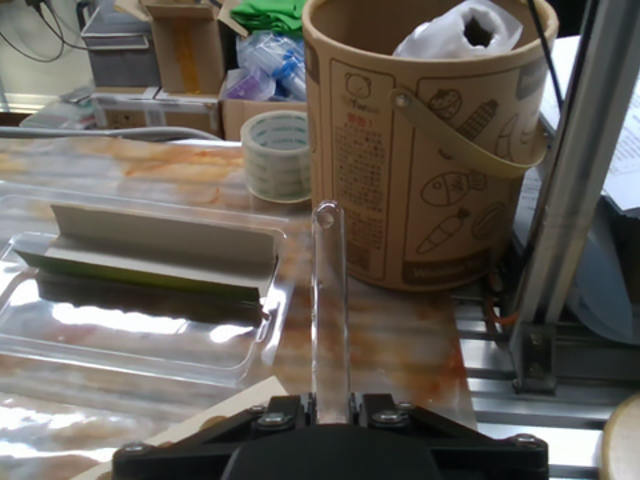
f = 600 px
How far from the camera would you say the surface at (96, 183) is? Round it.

approx. 67 centimetres

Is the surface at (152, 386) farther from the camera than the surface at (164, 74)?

no

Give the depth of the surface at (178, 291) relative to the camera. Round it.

approx. 53 centimetres

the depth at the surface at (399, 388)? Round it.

approx. 46 centimetres

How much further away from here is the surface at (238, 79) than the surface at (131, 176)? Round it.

approx. 116 centimetres

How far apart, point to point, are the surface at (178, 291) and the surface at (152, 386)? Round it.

approx. 10 centimetres

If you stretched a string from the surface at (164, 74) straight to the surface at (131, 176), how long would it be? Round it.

approx. 129 centimetres

